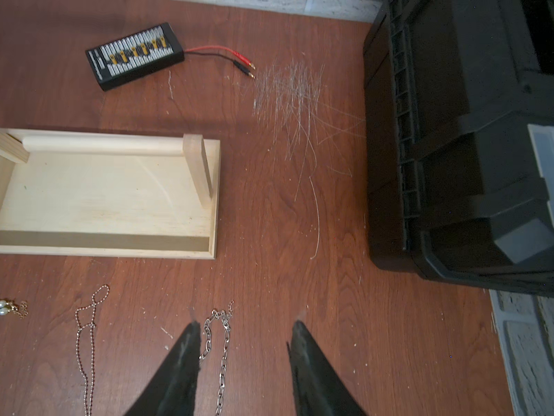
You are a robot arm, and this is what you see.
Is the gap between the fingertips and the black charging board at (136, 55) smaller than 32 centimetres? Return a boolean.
False
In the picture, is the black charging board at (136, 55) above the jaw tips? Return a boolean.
True
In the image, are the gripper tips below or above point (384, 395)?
Above
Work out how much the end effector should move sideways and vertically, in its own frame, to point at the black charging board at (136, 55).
Left by 18.0 centimetres, up by 12.0 centimetres
